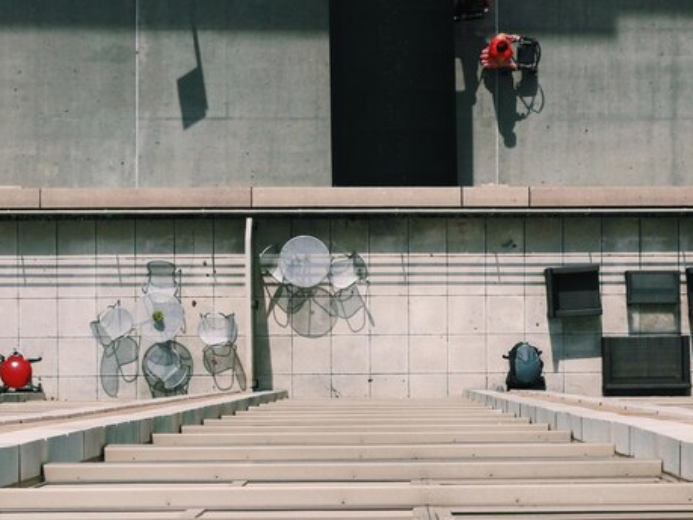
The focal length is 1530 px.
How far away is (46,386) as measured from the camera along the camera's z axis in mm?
29828

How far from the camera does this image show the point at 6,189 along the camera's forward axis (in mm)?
29543

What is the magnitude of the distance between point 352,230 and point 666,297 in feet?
20.7

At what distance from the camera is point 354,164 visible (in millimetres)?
33220

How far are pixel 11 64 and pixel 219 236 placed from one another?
9.76m

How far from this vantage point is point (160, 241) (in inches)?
1183

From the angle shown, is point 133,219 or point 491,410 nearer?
point 491,410

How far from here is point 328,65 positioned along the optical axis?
122ft

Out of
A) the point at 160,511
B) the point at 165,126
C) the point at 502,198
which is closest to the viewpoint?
the point at 160,511

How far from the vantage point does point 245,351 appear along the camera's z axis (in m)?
29.9

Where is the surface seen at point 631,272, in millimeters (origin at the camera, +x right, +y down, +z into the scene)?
(5578, 251, 29890)

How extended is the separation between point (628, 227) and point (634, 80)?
25.9ft

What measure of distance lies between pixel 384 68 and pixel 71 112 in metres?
8.37

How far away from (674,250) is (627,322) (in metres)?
1.71

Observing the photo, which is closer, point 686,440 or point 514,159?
point 686,440

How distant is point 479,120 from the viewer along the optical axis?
37049 mm

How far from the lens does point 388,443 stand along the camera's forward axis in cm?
1249

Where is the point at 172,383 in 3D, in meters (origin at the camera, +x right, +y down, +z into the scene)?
(-3.39, 2.40, 29.83)

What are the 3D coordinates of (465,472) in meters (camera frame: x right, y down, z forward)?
(0.77, 1.36, 9.82)

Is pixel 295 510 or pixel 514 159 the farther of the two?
pixel 514 159

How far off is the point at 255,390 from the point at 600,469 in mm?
20117

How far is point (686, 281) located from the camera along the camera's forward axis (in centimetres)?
3021

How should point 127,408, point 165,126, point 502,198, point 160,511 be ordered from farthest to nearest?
point 165,126 → point 502,198 → point 127,408 → point 160,511
